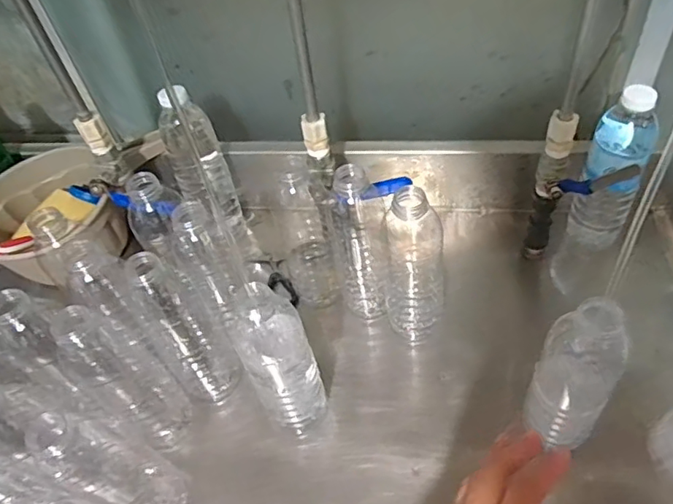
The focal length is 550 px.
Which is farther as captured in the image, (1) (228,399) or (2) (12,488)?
(1) (228,399)

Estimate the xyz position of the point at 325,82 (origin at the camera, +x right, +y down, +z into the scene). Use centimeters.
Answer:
(-1.5, -22.8, 73.5)

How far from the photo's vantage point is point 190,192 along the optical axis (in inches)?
27.18

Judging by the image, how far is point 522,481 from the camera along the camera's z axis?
1.014 feet

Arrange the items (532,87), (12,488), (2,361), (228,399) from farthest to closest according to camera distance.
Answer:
(532,87) → (228,399) → (2,361) → (12,488)

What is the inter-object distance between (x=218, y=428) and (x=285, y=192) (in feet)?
0.87

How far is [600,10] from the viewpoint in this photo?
0.57 metres

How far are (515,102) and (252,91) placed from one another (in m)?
0.35

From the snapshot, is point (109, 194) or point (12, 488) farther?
point (109, 194)

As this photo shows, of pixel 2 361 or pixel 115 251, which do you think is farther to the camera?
pixel 115 251

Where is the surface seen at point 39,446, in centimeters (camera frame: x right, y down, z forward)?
(-21.5, 14.1, 41.4)

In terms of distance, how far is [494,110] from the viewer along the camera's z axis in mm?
715

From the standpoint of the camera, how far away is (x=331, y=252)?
627mm

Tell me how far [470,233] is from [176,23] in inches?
17.97

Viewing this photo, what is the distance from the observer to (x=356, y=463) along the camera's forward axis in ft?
1.82

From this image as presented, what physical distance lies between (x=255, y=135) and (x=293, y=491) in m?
0.49

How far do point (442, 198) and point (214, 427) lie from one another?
387 millimetres

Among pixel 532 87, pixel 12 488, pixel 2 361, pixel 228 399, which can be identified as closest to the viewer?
pixel 12 488

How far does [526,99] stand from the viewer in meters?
0.69

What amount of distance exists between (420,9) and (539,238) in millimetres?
400

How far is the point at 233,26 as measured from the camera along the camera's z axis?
0.69 m

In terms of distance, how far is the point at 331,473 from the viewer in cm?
54.8

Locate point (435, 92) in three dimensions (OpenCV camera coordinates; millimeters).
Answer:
(133, -214, 725)
